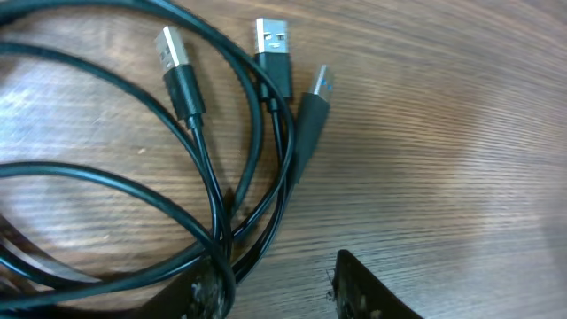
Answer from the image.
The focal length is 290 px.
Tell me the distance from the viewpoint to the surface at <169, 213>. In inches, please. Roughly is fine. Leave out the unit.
4

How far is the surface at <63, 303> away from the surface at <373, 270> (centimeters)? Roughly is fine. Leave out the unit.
14

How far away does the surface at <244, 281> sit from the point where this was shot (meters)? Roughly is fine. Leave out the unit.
0.13

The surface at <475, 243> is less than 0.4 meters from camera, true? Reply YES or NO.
YES

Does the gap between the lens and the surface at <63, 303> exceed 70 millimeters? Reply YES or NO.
YES

